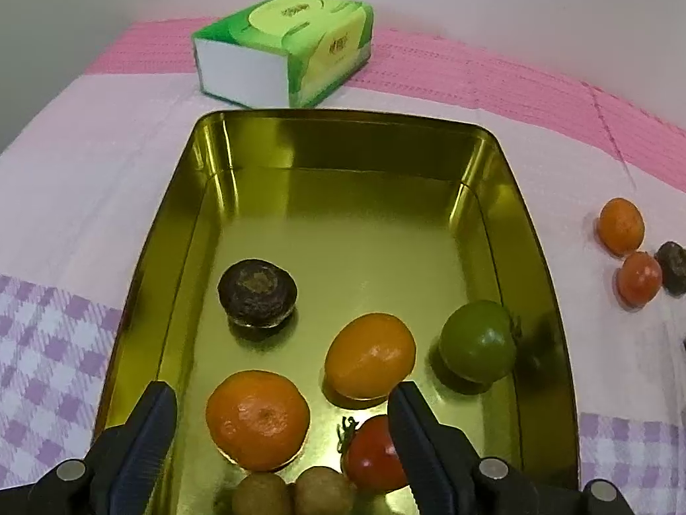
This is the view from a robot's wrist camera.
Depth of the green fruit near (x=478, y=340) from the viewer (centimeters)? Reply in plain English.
The green fruit near (x=478, y=340) appears at a camera distance of 15.8 centimeters.

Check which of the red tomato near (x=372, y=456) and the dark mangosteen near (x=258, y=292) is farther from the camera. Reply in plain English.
Of the pair the red tomato near (x=372, y=456) and the dark mangosteen near (x=258, y=292), the one farther out is the dark mangosteen.

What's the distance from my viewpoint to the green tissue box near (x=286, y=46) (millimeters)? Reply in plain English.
Seen from the camera, the green tissue box near (x=286, y=46) lies at a depth of 244 millimeters.

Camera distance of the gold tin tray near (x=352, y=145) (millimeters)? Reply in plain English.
In camera coordinates, the gold tin tray near (x=352, y=145) has a depth of 234 millimeters.

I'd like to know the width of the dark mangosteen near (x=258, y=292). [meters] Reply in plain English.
The dark mangosteen near (x=258, y=292) measures 0.037 meters across.

